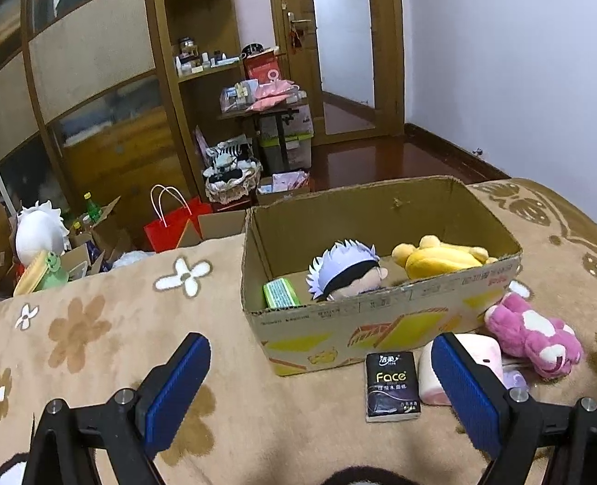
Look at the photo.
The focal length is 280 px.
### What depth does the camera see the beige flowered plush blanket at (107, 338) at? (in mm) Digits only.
321

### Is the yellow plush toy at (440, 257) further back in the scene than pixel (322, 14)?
no

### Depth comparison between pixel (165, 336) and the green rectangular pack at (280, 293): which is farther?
pixel (165, 336)

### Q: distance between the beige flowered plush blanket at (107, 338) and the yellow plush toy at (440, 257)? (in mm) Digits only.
427

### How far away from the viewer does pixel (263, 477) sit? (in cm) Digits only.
18

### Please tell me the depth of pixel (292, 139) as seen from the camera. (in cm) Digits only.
148

